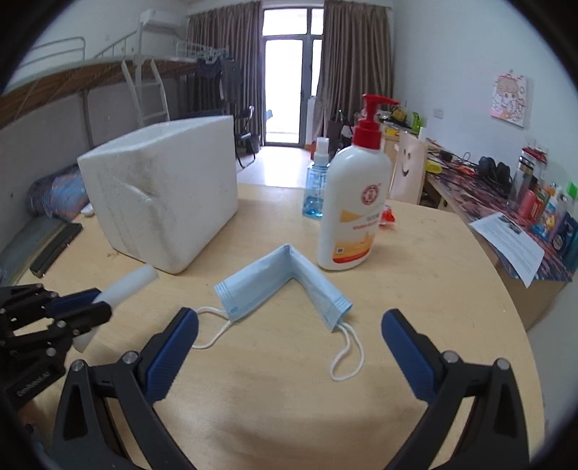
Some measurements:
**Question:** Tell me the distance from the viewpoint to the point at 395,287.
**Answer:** 24.5 cm.

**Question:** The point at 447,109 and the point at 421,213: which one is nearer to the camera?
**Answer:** The point at 421,213.

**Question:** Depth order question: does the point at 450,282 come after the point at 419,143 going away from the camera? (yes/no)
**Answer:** No.

